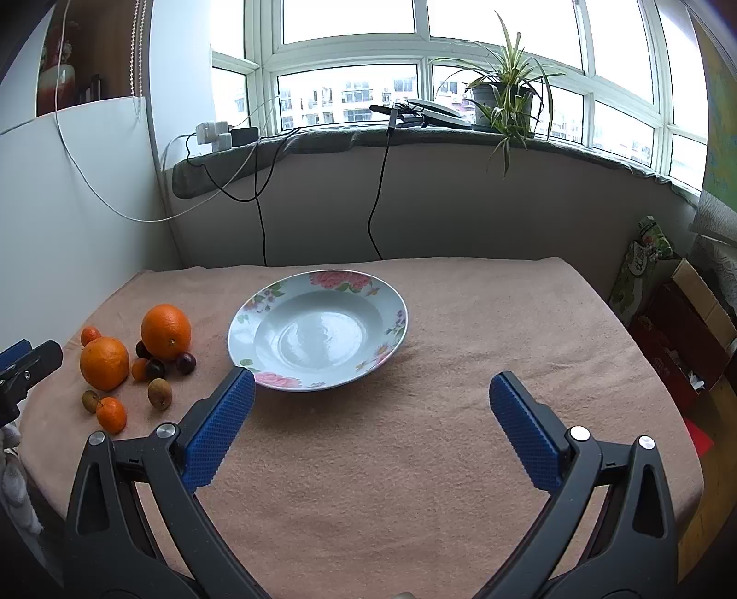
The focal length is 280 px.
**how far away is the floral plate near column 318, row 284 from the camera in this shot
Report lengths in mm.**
336 millimeters

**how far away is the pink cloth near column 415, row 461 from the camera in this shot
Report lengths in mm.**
172 millimeters

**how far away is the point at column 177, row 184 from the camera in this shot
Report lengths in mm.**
489 millimeters

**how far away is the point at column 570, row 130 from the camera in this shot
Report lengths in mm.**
1037 millimeters

